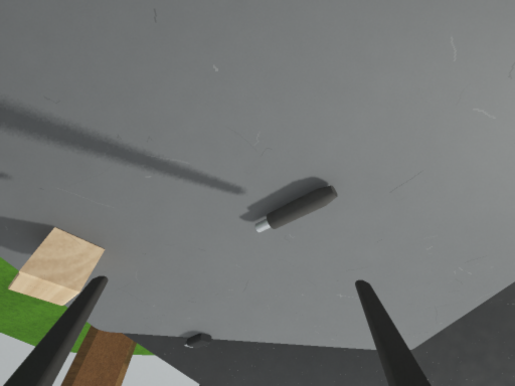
1. Robot, how far forward along the approach axis is the plug at (x=198, y=340) from your fingertips (millimeters)? Answer in a sentence.
Moving straight along its axis, the tool tip reaches the level of the plug at (x=198, y=340) after 65 mm.
2. closer to the fingers: the block at (x=57, y=267) or the plug at (x=298, y=208)
Answer in a sentence.
Out of the block at (x=57, y=267) and the plug at (x=298, y=208), the TCP is closer to the plug.
3. Need the left-right offset of the plug at (x=198, y=340) wrt the fingertips. I need it in millimeters. Answer in a sentence.
Compared with the fingertips, the plug at (x=198, y=340) sits off to the side by 58 mm left.
